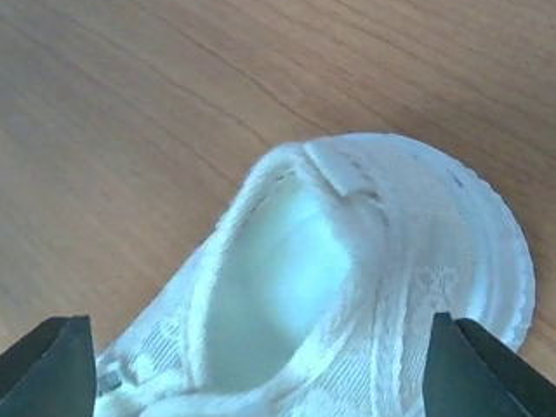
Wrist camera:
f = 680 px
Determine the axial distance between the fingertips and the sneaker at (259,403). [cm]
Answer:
4.0
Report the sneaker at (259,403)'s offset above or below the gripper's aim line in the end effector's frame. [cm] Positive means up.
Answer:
-5.6
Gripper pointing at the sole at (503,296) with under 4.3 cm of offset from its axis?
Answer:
No
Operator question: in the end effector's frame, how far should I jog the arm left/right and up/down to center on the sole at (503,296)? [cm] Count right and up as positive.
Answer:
6.1, -4.3
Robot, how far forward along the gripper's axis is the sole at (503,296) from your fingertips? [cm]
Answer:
6.2
